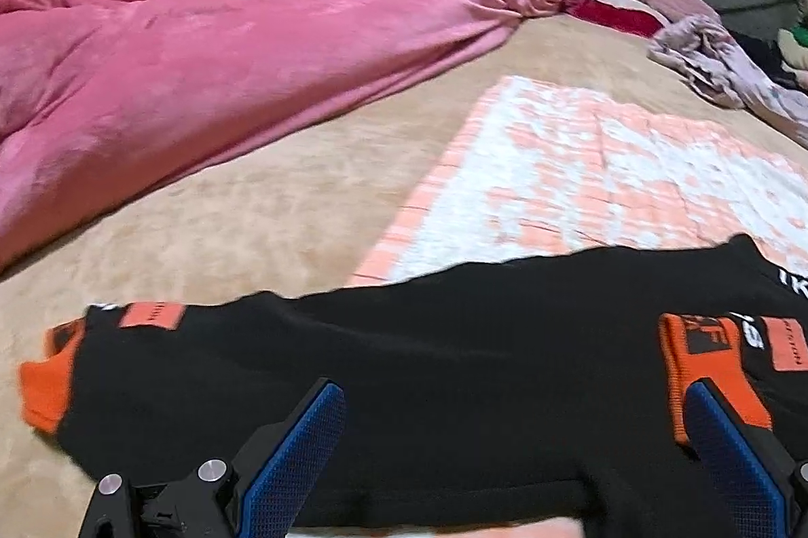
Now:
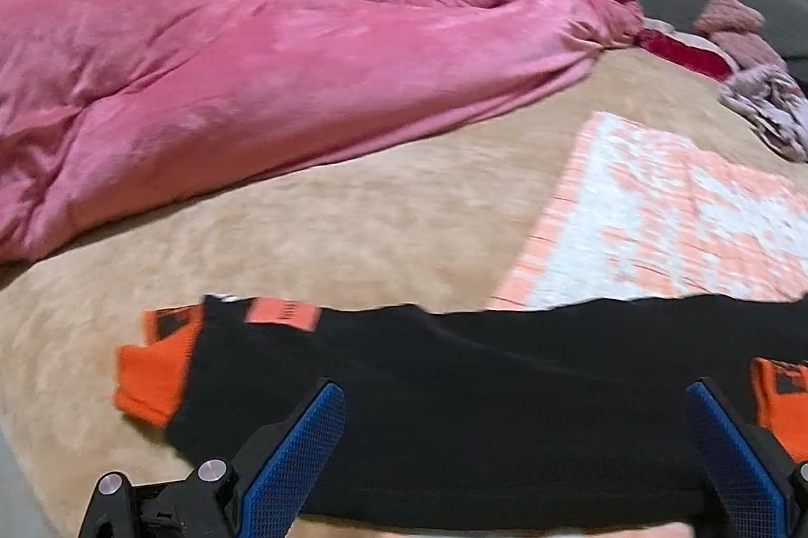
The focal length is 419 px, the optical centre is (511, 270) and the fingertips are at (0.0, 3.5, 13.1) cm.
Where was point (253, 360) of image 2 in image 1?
[124, 364]
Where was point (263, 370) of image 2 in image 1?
[128, 371]
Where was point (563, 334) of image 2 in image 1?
[420, 306]
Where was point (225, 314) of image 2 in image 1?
[102, 322]
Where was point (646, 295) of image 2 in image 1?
[527, 255]
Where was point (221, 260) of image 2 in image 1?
[113, 272]
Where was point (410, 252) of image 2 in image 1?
[280, 239]
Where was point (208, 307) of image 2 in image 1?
[89, 317]
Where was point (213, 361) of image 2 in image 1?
[91, 369]
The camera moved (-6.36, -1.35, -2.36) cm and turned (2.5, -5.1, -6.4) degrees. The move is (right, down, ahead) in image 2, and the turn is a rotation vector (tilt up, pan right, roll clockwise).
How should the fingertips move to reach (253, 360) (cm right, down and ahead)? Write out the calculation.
Same point in image 1: (124, 364)
Lens distortion: too large to triangulate
Depth by eye: about 18.1 cm
Right of the camera: about -13.2 cm
Down from the camera: about 4.6 cm
Offset = (right, down, depth) - fingertips = (-13.2, 4.6, 18.1) - (0.0, 3.5, 13.1) = (-13.2, 1.1, 5.0) cm
If I closed now, would that point be between the fingertips? no
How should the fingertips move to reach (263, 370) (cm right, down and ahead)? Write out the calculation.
Same point in image 1: (128, 371)
Lens distortion: too large to triangulate
Depth by eye: about 18.0 cm
Right of the camera: about -12.5 cm
Down from the camera: about 5.1 cm
Offset = (right, down, depth) - fingertips = (-12.5, 5.1, 18.0) - (0.0, 3.5, 13.1) = (-12.5, 1.6, 4.9) cm
If I closed now, would that point be between the fingertips? no
